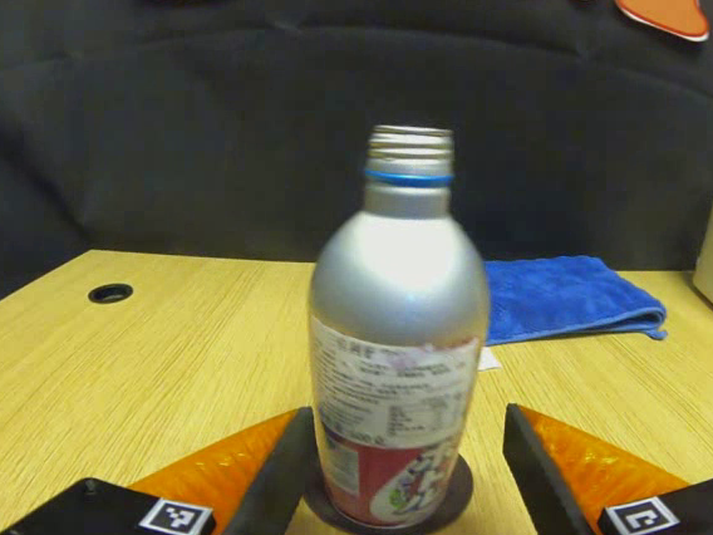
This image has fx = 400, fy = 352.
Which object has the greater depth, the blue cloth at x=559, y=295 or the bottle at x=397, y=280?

Of the two, the blue cloth at x=559, y=295 and the bottle at x=397, y=280, the farther is the blue cloth.

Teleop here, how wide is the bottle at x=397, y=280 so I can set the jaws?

To grasp the bottle at x=397, y=280, the gripper must open about 2.0 inches.

